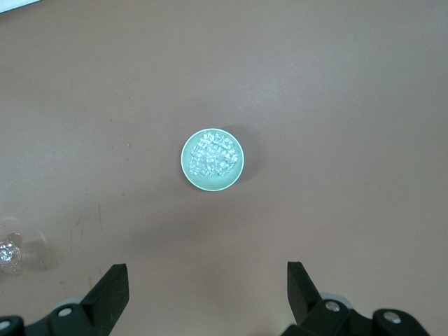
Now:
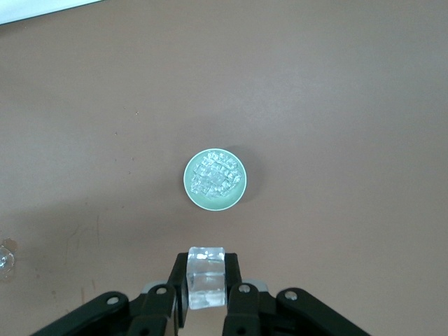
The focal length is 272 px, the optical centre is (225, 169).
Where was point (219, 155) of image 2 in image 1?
[215, 135]
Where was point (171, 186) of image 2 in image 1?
[169, 170]
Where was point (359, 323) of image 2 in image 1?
[364, 294]
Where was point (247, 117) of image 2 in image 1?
[241, 96]
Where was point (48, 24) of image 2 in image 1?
[34, 13]
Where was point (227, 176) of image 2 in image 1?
[225, 155]
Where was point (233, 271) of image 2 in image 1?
on the gripper
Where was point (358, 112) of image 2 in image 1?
[352, 83]
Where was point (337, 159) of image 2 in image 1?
[333, 133]
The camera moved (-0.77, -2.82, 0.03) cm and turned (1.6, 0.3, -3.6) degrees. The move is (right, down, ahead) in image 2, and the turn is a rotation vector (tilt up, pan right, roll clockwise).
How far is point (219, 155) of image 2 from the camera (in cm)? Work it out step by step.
In image 1: (215, 135)
Lens distortion: small
With the camera's turn undone = (215, 135) rotated by (-1.6, -0.3, 3.6) degrees = (216, 142)
Disparity in y = 142 − 155 = -13 px
Pixels from centre = 142 − 169 = -27 px
Depth = (focal length × move down − pixels from centre × move ahead) / disparity = (272 × (-2.82) − (-27) × 0.03) / (-13) = (-767.04 − (-0.81)) / (-13) = -766.23 / (-13) = 58.9 cm
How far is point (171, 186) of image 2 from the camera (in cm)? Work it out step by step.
In image 1: (169, 170)
Lens distortion: small
With the camera's turn undone = (169, 170) rotated by (-1.6, -0.3, 3.6) degrees = (167, 174)
Disparity in y = 174 − 186 = -12 px
Pixels from centre = 174 − 169 = 5 px
Depth = (focal length × move down − pixels from centre × move ahead) / disparity = (272 × (-2.82) − 5 × 0.03) / (-12) = (-767.04 − 0.15) / (-12) = -767.19 / (-12) = 63.9 cm
